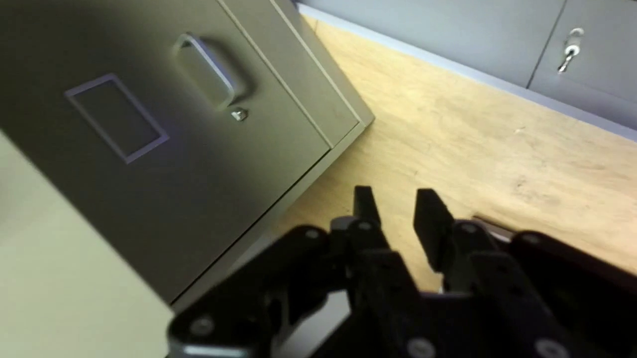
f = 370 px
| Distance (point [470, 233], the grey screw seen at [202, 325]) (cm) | 9 |
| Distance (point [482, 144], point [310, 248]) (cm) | 51 |
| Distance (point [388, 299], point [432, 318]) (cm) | 1 |
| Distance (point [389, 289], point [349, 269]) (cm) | 3 |
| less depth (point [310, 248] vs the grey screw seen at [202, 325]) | grey screw seen at [202, 325] |
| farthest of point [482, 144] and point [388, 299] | point [482, 144] |
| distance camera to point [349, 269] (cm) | 12 |
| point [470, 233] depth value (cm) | 12 |
